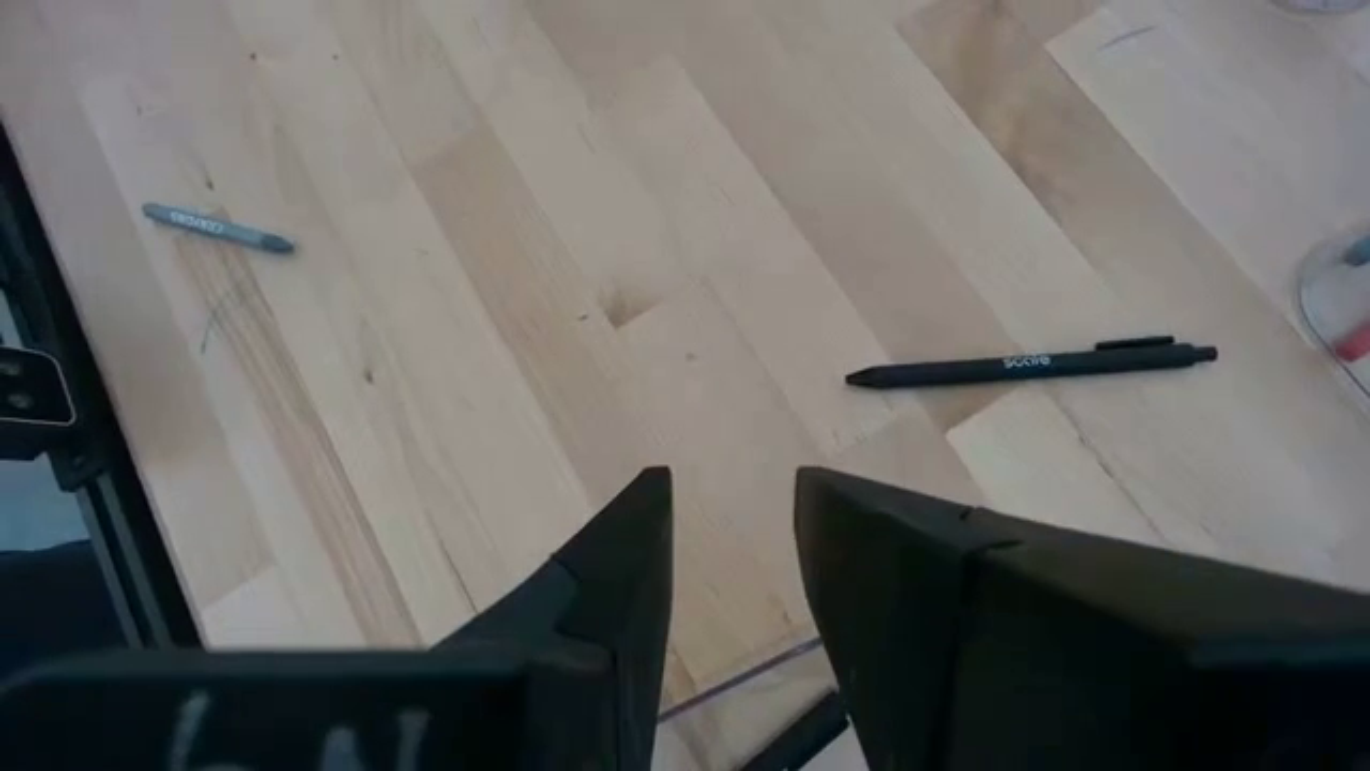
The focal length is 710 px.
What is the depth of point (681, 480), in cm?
30.2
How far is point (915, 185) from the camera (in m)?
0.315
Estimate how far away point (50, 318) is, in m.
0.355
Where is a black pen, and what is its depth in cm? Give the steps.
Location: (1139, 354)
Edges: (846, 379), (1215, 348)
Size in the image = sqrt((1215 - 846)**2 + (379 - 348)**2) = 370 px
True size ~ 14.6 cm
Depth = focal length * true size / size in the image = 710 * 14.6 / 370 = 28.0 cm
